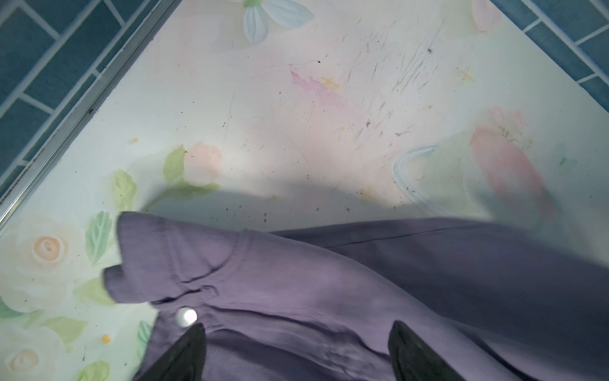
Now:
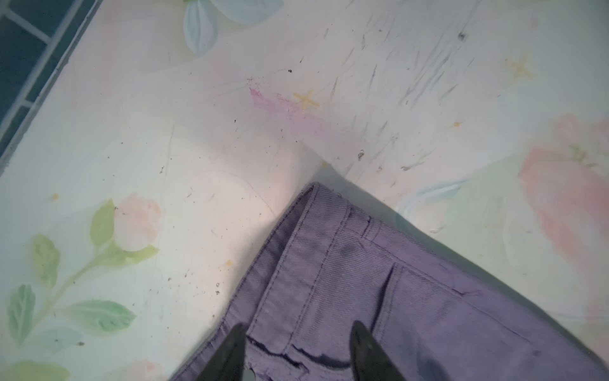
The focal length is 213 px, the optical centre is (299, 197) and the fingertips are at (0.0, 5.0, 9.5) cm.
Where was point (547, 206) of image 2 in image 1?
[489, 165]
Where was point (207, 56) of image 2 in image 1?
[260, 45]
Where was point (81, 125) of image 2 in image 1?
[161, 86]
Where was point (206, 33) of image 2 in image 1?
[259, 30]
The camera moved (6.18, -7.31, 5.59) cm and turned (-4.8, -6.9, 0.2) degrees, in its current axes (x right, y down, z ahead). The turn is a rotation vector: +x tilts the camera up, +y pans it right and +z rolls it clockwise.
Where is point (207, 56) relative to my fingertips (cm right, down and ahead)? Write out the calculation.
In image 1: (260, 45)
Lens distortion: small
With the camera's turn undone = (260, 45) rotated by (4.8, 6.9, -0.2) degrees = (284, 19)
Shift in x = 284 − 207 = 77 px
Pixels from centre = 284 − 299 = -15 px
Depth = (focal length × move right − pixels from centre × move ahead) ÷ shift = (213 × 6.18 − (-15) × 5.59) ÷ 77 = (1316.34 − (-83.85)) ÷ 77 = 1400.19 ÷ 77 = 18.2 cm
Right of the camera ≈ -7.9 cm
Down from the camera ≈ -11.4 cm
Offset = (right, down, depth) − fingertips = (-7.9, -11.4, 18.2) − (0.0, 5.0, 9.5) = (-7.9, -16.4, 8.7) cm
Would closing now pinch that exact spot? no
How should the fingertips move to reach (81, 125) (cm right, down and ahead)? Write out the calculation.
In image 1: (161, 86)
Lens distortion: small
With the camera's turn undone = (161, 86) rotated by (4.8, 6.9, -0.2) degrees = (189, 71)
Shift in x = 189 − 81 = 108 px
Pixels from centre = 189 − 299 = -110 px
Depth = (focal length × move right − pixels from centre × move ahead) ÷ shift = (213 × 6.18 − (-110) × 5.59) ÷ 108 = (1316.34 − (-614.9)) ÷ 108 = 1931.24 ÷ 108 = 17.9 cm
Right of the camera ≈ -18.3 cm
Down from the camera ≈ -5.8 cm
Offset = (right, down, depth) − fingertips = (-18.3, -5.8, 17.9) − (0.0, 5.0, 9.5) = (-18.3, -10.8, 8.4) cm
Would closing now pinch that exact spot? no
